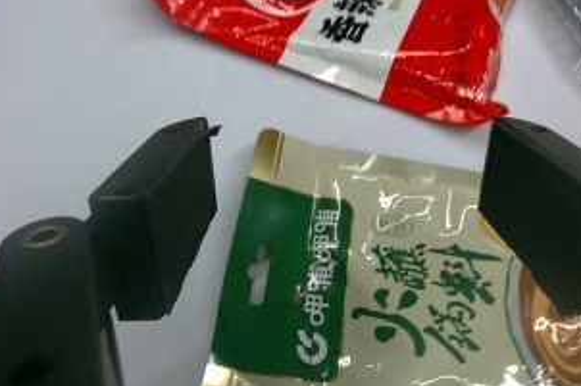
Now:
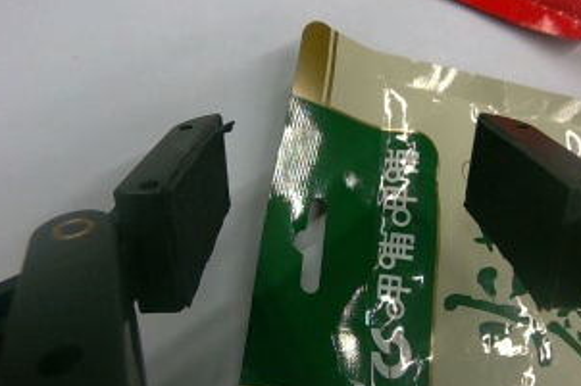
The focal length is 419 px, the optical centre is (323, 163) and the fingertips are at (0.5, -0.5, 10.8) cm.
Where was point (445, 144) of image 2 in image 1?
[360, 207]
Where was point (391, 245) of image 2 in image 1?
[316, 275]
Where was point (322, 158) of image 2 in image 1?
[270, 217]
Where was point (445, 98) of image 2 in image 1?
[363, 175]
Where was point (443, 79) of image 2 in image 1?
[364, 161]
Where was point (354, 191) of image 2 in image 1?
[292, 238]
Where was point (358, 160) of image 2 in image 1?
[296, 218]
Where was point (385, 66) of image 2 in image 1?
[320, 154]
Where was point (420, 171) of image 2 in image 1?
[339, 225]
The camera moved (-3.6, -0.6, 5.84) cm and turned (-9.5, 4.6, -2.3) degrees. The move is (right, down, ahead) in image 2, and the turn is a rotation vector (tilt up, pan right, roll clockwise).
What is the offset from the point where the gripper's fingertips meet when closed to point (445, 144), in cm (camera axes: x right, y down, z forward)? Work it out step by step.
Match in image 1: (360, 207)
Lens distortion: small
Without the rotation = (360, 207) rotated by (9.5, -4.6, 2.3) degrees = (326, 138)
Parallax in x = 326 - 445 = -119 px
Pixels from centre = 326 - 323 = 3 px
Depth = (focal length * move right - pixels from centre * move ahead) / parallax = (419 * (-3.6) - 3 * 5.84) / (-119) = (-1508.4 - 17.52) / (-119) = -1525.92 / (-119) = 12.8 cm
Right of the camera = (x - centre x) * depth / focal length = (445 - 323) * 12.8 / 419 = 3.7 cm
Down from the camera = (y - centre y) * depth / focal length = (144 - 163) * 12.8 / 419 = -0.6 cm
Offset = (right, down, depth) - fingertips = (3.7, -0.6, 12.8) - (0.5, -0.5, 10.8) = (3.2, -0.1, 2.0) cm
If I closed now, would that point be between the fingertips? no
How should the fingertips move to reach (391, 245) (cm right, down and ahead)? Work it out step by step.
Match in image 1: (316, 275)
Lens distortion: small
Without the rotation = (316, 275) rotated by (9.5, -4.6, 2.3) degrees = (280, 202)
Parallax in x = 280 - 391 = -111 px
Pixels from centre = 280 - 323 = -43 px
Depth = (focal length * move right - pixels from centre * move ahead) / parallax = (419 * (-3.6) - (-43) * 5.84) / (-111) = (-1508.4 - (-251.12)) / (-111) = -1257.28 / (-111) = 11.3 cm
Right of the camera = (x - centre x) * depth / focal length = (391 - 323) * 11.3 / 419 = 1.8 cm
Down from the camera = (y - centre y) * depth / focal length = (245 - 163) * 11.3 / 419 = 2.2 cm
Offset = (right, down, depth) - fingertips = (1.8, 2.2, 11.3) - (0.5, -0.5, 10.8) = (1.3, 2.7, 0.5) cm
If I closed now, would that point be between the fingertips? no
